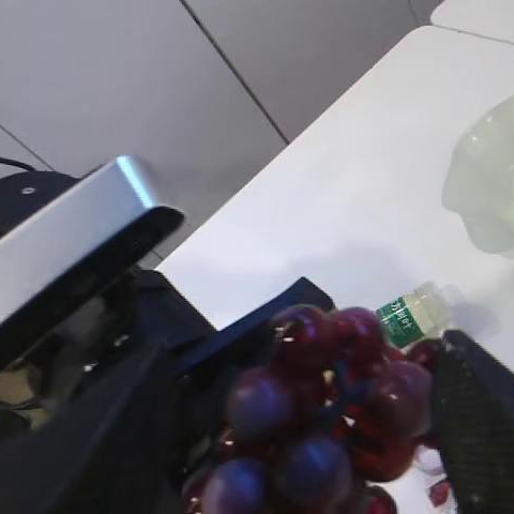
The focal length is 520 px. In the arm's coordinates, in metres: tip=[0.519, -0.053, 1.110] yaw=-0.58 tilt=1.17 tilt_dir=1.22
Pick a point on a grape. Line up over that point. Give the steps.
Grape: pixel (326, 395)
Where the gripper would land: (353, 393)
Offset right in the image ≈ -0.007 m
Offset up in the image ≈ 0.000 m
Image right, in the arm's axes = (cos(yaw), sin(yaw)) = (cos(-0.58), sin(-0.58)) = (0.836, -0.548)
Image up, in the arm's axes = (-sin(yaw), cos(yaw)) = (0.548, 0.836)
Move = offset right * image right + offset up * image up = -0.007 * (0.836, -0.548) + 0.000 * (0.548, 0.836) = (-0.006, 0.004) m
New position = tip + move = (0.519, -0.053) + (-0.006, 0.004) = (0.513, -0.049) m
Distance to move = sqrt((-0.006)^2 + 0.004^2) = 0.007 m
Lined up to begin with (within 0.02 m)? 0.007 < 0.02, so yes
